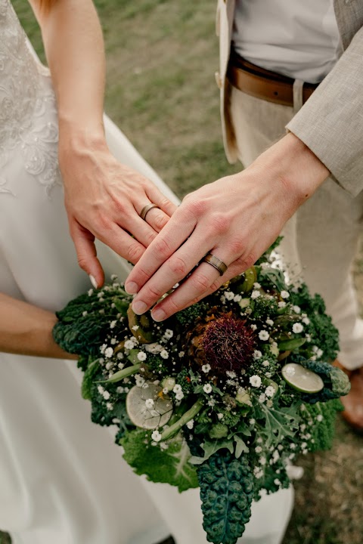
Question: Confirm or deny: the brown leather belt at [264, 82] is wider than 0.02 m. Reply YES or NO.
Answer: YES

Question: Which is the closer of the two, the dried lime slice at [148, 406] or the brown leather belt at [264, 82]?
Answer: dried lime slice

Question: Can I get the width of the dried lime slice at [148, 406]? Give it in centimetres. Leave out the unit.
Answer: 4.8

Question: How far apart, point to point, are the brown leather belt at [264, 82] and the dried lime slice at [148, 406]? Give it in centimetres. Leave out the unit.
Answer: 47.1

